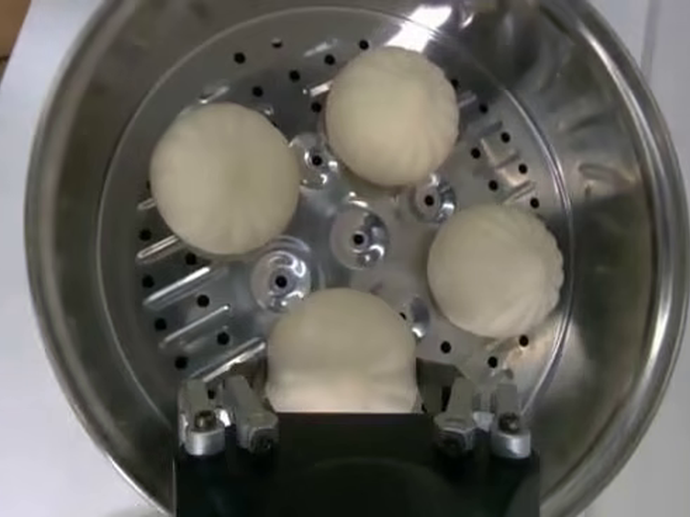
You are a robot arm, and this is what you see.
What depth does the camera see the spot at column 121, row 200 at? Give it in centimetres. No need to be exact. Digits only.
24

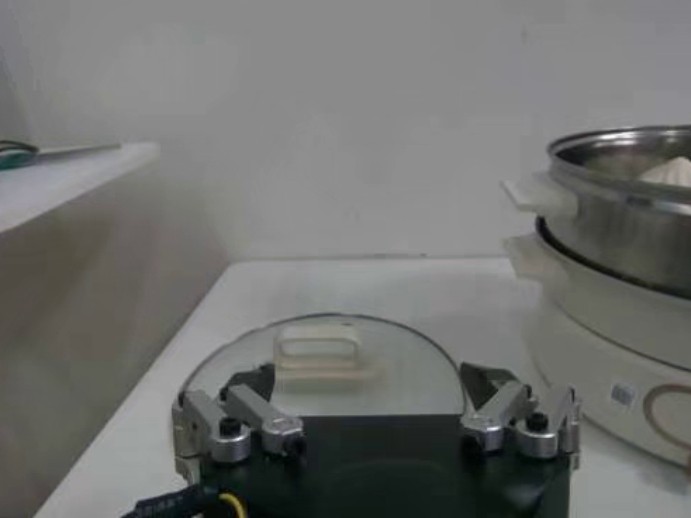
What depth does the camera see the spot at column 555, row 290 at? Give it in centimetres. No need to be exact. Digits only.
40

